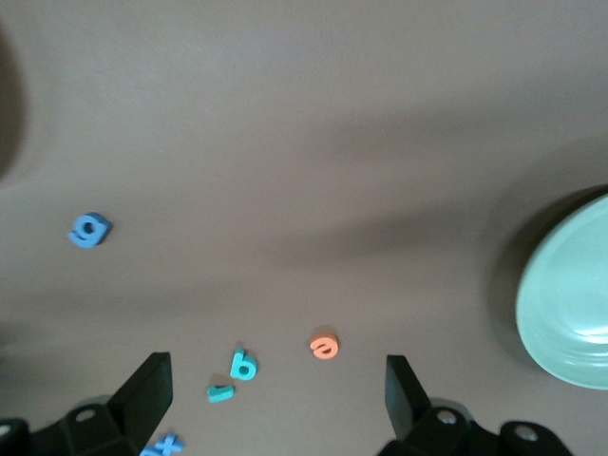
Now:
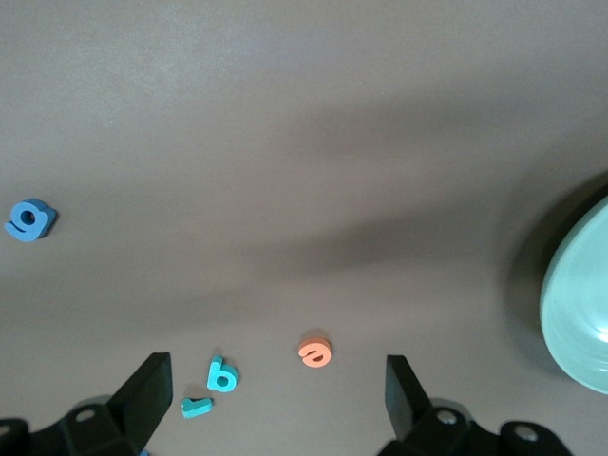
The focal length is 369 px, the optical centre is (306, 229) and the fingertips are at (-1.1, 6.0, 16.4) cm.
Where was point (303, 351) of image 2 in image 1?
[314, 344]
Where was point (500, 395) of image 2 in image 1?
[484, 388]
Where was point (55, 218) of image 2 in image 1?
[110, 229]
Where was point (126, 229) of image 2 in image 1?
[168, 236]
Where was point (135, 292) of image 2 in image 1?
[172, 291]
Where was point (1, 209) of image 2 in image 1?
[67, 220]
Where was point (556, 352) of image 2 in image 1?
[530, 347]
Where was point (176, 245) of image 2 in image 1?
[208, 248]
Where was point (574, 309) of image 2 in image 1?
[546, 308]
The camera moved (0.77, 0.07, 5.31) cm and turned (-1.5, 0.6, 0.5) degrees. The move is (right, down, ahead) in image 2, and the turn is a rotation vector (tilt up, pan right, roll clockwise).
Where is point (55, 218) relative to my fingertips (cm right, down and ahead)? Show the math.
Match in image 1: (110, 229)
Lens distortion: small
Without the rotation = (110, 229) rotated by (1.5, -0.6, -0.5) degrees = (105, 221)
Disparity in x = 105 - 55 = 50 px
Pixels from centre = 105 - 306 = -201 px
Depth = (focal length · move right - pixels from centre · move ahead) / disparity = (369 · 0.77 - (-201) · 5.31) / 50 = (284.13 - (-1067.31)) / 50 = 1351.44 / 50 = 27.0 cm
Right of the camera ≈ -18.6 cm
Down from the camera ≈ -0.8 cm
Offset = (right, down, depth) - fingertips = (-18.6, -0.8, 27.0) - (-1.1, 6.0, 16.4) = (-17.5, -6.8, 10.6) cm
Would closing now pinch that exact spot? no
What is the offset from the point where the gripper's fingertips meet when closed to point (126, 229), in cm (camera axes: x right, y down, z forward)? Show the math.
Match in image 1: (168, 236)
Lens distortion: small
Without the rotation = (168, 236) rotated by (1.5, -0.6, -0.5) degrees = (164, 228)
Disparity in x = 164 - 126 = 38 px
Pixels from centre = 164 - 306 = -142 px
Depth = (focal length · move right - pixels from centre · move ahead) / disparity = (369 · 0.77 - (-142) · 5.31) / 38 = (284.13 - (-754.02)) / 38 = 1038.15 / 38 = 27.3 cm
Right of the camera = (x - centre x) · depth / focal length = (126 - 306) · 27.3 / 369 = -13.3 cm
Down from the camera = (y - centre y) · depth / focal length = (229 - 229) · 27.3 / 369 = 0.0 cm
Offset = (right, down, depth) - fingertips = (-13.3, 0.0, 27.3) - (-1.1, 6.0, 16.4) = (-12.2, -6.0, 10.9) cm
Would closing now pinch that exact spot? no
